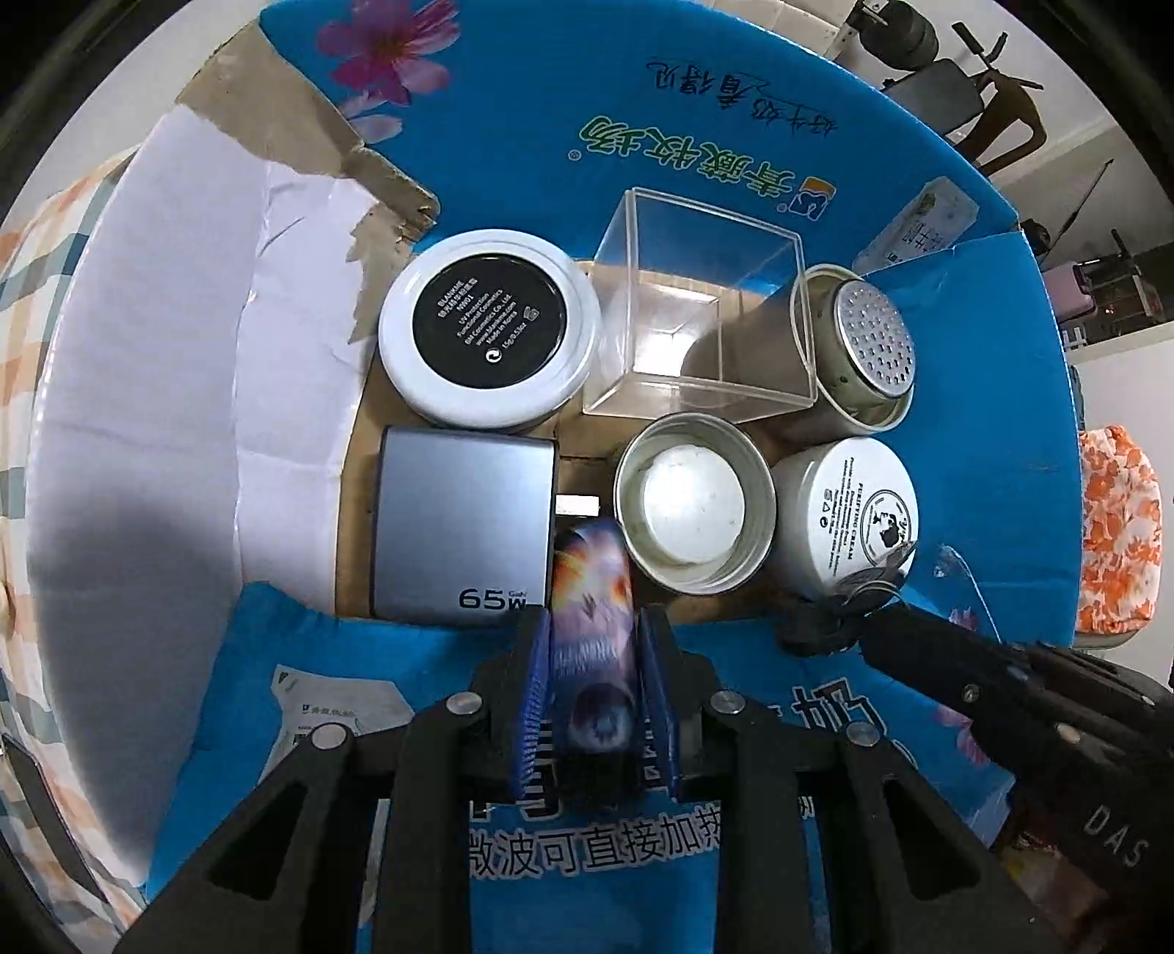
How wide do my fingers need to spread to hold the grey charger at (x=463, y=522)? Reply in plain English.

Measured across, the grey charger at (x=463, y=522) comes to 50 mm.

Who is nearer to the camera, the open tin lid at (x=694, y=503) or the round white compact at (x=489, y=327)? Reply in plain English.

Looking at the open tin lid at (x=694, y=503) and the round white compact at (x=489, y=327), what sits nearer the lens is the round white compact.

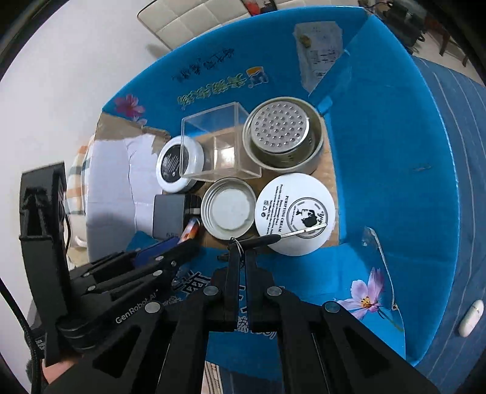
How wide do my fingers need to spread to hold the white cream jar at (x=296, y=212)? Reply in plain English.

Measured across, the white cream jar at (x=296, y=212) comes to 55 mm.

